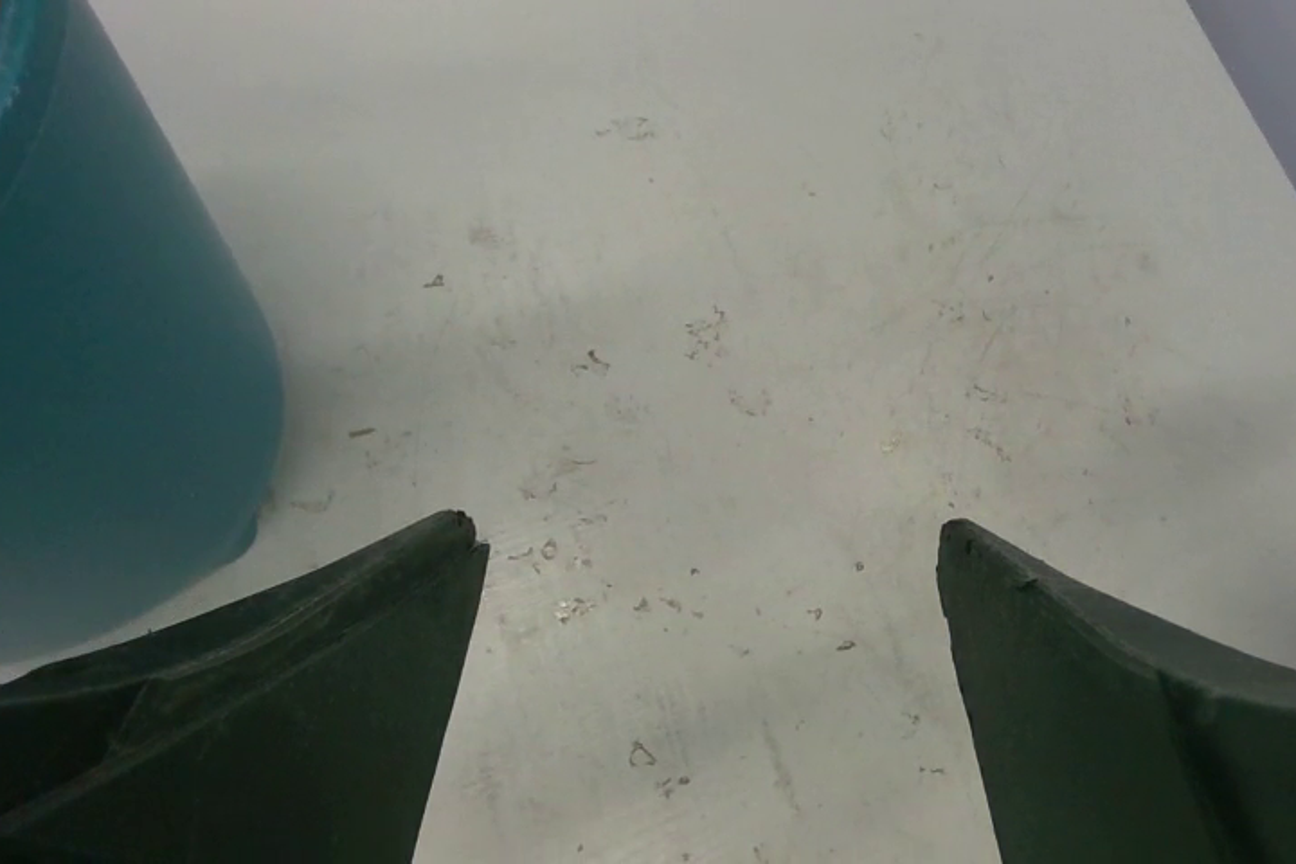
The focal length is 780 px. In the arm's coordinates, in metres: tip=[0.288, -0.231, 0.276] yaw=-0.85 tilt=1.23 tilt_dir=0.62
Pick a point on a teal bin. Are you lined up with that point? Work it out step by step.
Teal bin: pixel (123, 346)
Spot straight below the gripper: (584, 639)
Error right in the picture ~ -0.142 m
Error up in the picture ~ 0.057 m
Picture right, in the arm's axes = (cos(yaw), sin(yaw)) = (cos(-0.85), sin(-0.85)) = (0.660, -0.751)
Picture up, in the arm's axes = (-sin(yaw), cos(yaw)) = (0.751, 0.660)
Move = error right * picture right + error up * picture up = -0.142 * (0.660, -0.751) + 0.057 * (0.751, 0.660) = (-0.051, 0.144) m
Goal = tip + move = (0.288, -0.231) + (-0.051, 0.144) = (0.237, -0.087) m
Distance to move = sqrt((-0.051)**2 + 0.144**2) = 0.153 m
Lined up (within 0.02 m)? 0.153 >= 0.02, so no
